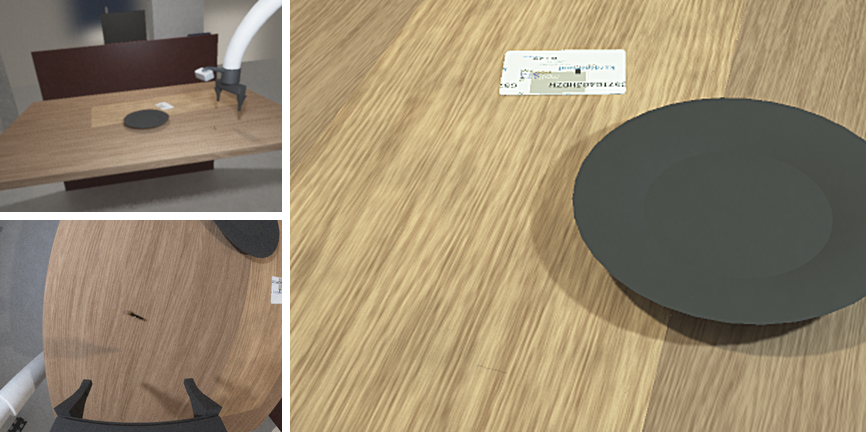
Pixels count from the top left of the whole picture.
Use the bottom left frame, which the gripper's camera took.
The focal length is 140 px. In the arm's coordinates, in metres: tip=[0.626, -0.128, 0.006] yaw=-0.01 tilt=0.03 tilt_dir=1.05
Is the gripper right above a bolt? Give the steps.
Bolt: pixel (135, 315)
Where the gripper would land: (137, 351)
Offset right in the image ≈ -0.002 m
Offset up in the image ≈ 0.056 m
Image right, in the arm's axes = (cos(yaw), sin(yaw)) = (cos(-0.01), sin(-0.01)) = (1.000, -0.010)
Image up, in the arm's axes = (-sin(yaw), cos(yaw)) = (0.010, 1.000)
Move = offset right · image right + offset up · image up = -0.002 · (1.000, -0.010) + 0.056 · (0.010, 1.000) = (-0.001, 0.056) m
Goal = tip + move = (0.626, -0.128) + (-0.001, 0.056) = (0.625, -0.072) m
Length of the move = √((-0.001)² + 0.056²) = 0.056 m
Lined up (within 0.02 m)? 0.056 ≥ 0.02, so no
